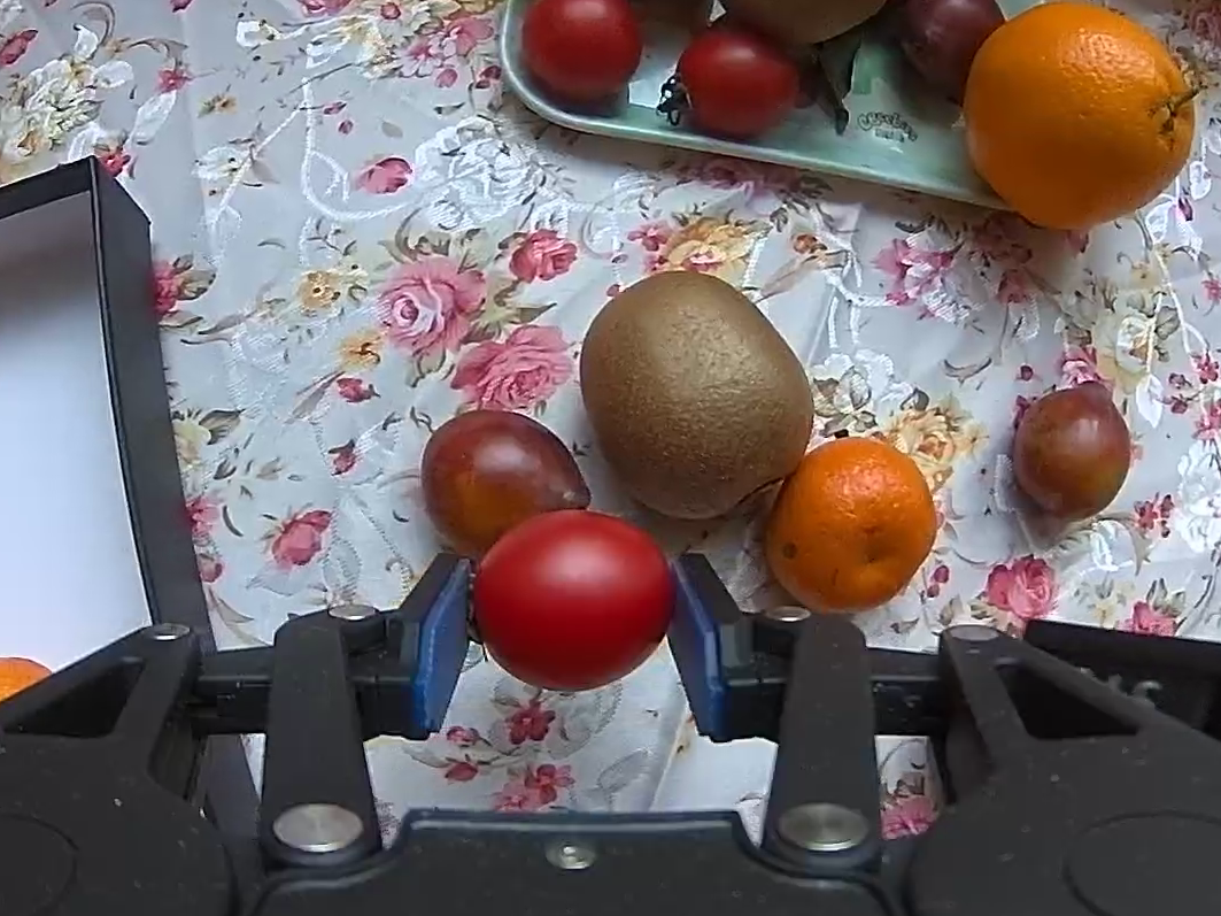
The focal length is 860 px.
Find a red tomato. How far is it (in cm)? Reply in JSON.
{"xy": [576, 598], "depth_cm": 12.7}
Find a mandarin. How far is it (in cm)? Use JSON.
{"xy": [848, 524], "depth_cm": 18.1}
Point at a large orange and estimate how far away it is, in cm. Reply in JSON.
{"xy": [1076, 114], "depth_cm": 17.9}
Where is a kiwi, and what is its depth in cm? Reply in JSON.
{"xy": [696, 394], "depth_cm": 17.7}
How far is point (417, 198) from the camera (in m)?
0.225
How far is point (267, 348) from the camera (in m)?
0.212
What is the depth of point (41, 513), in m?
0.193
